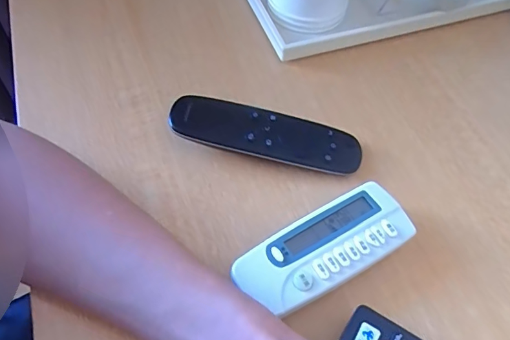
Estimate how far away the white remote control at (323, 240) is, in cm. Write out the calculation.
Edges: (247, 294), (400, 205)
Physical size parallel to the image plane ≈ 11.0 cm
Size in the image = √((400 − 247)² + (294 − 205)²) = 177 px
Focal length ≈ 440 px
Distance from the camera = focal length × physical size / size in the image = 440 × 11.0 / 177 = 27.3 cm
